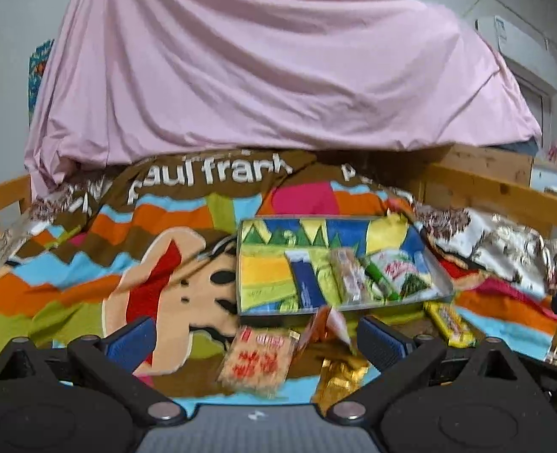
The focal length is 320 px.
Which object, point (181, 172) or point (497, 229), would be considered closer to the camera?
point (497, 229)

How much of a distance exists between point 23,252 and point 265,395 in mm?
421

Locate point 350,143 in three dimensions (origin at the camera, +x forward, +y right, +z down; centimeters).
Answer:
(76.0, 18.3, -20.8)

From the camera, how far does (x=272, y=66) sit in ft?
2.389

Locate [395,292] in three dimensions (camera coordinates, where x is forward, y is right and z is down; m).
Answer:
(0.454, 0.181, 0.100)

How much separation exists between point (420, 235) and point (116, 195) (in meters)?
0.622

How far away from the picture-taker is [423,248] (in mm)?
537

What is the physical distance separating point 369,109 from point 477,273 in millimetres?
476

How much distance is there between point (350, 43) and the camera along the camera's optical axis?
0.709 metres

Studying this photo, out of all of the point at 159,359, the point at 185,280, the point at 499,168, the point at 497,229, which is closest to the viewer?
the point at 159,359

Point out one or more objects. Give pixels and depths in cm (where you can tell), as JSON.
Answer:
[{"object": "blue pack", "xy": [308, 283], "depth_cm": 48.1}, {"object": "tan cracker pack", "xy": [257, 362], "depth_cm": 32.0}, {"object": "clear-wrapped bar", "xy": [349, 277]}, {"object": "yellow bar", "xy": [450, 323], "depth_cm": 36.6}, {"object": "tray", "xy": [251, 270], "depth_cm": 51.4}, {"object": "blanket", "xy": [55, 283], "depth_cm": 32.8}]

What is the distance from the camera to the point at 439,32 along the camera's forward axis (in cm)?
67.3

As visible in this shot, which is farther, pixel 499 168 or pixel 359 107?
pixel 359 107

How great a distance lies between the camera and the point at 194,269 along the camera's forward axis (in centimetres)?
47.3

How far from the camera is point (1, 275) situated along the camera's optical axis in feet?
0.959

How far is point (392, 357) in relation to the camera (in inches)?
3.84

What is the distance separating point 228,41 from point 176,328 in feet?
2.345

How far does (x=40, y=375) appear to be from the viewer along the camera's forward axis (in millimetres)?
56
